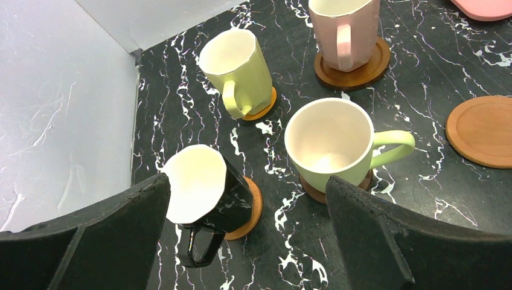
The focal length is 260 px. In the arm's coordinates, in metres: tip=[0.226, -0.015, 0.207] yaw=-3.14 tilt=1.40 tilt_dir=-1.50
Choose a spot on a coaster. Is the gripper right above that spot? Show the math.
Coaster: at (479, 127)
Where the gripper would land: (305, 238)
Offset right in the picture ≈ 0.208 m
Offset up in the picture ≈ 0.106 m
Picture right, in the arm's axes = (cos(yaw), sin(yaw)) = (cos(-3.14), sin(-3.14)) = (-1.000, -0.002)
Picture up, in the arm's axes = (-sin(yaw), cos(yaw)) = (0.002, -1.000)
Move = offset right × picture right + offset up × picture up = 0.208 × (-1.000, -0.002) + 0.106 × (0.002, -1.000) = (-0.208, -0.106) m
Goal = tip + move = (0.226, -0.015) + (-0.208, -0.106) = (0.018, -0.121) m
Length of the move = √((-0.208)² + (-0.106)²) = 0.233 m
Lined up (within 0.02 m)? 0.233 ≥ 0.02, so no
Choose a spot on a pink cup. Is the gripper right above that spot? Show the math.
Pink cup: at (343, 18)
Where the gripper would land: (305, 238)
Offset right in the picture ≈ 0.084 m
Offset up in the picture ≈ 0.213 m
Picture right, in the arm's axes = (cos(yaw), sin(yaw)) = (cos(-3.14), sin(-3.14)) = (-1.000, -0.002)
Picture up, in the arm's axes = (-sin(yaw), cos(yaw)) = (0.002, -1.000)
Move = offset right × picture right + offset up × picture up = 0.084 × (-1.000, -0.002) + 0.213 × (0.002, -1.000) = (-0.084, -0.213) m
Goal = tip + move = (0.226, -0.015) + (-0.084, -0.213) = (0.142, -0.228) m
Length of the move = √((-0.084)² + (-0.213)²) = 0.229 m
Lined up (within 0.02 m)? 0.229 ≥ 0.02, so no
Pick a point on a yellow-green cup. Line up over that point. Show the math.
Yellow-green cup: at (232, 60)
Where the gripper would land: (305, 238)
Offset right in the picture ≈ -0.061 m
Offset up in the picture ≈ 0.214 m
Picture right, in the arm's axes = (cos(yaw), sin(yaw)) = (cos(-3.14), sin(-3.14)) = (-1.000, -0.002)
Picture up, in the arm's axes = (-sin(yaw), cos(yaw)) = (0.002, -1.000)
Move = offset right × picture right + offset up × picture up = -0.061 × (-1.000, -0.002) + 0.214 × (0.002, -1.000) = (0.061, -0.214) m
Goal = tip + move = (0.226, -0.015) + (0.061, -0.214) = (0.287, -0.229) m
Length of the move = √(0.061² + (-0.214)²) = 0.223 m
Lined up already (within 0.02 m)? 0.223 ≥ 0.02, so no
